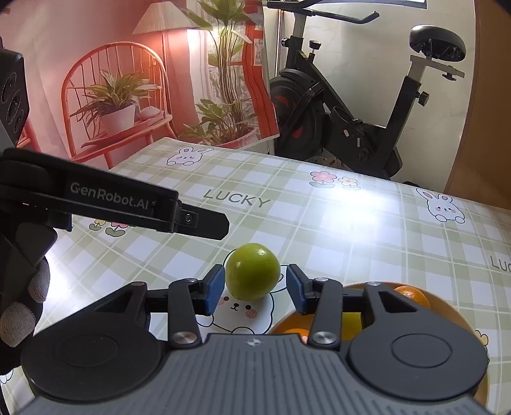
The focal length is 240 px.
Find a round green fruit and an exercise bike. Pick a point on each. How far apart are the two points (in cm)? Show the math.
Round green fruit: at (252, 268), depth ≈ 17.8 cm
Exercise bike: at (300, 93), depth ≈ 99.9 cm
Difference in the image plane ≈ 62.9 cm
Depth difference = 99.9 - 17.8 = 82.1 cm
Distance = √(difference in the image plane² + depth difference²) = √(62.9² + 82.1²) = 103.4 cm
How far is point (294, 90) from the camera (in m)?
1.01
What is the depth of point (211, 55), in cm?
82.0
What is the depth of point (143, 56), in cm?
63.5
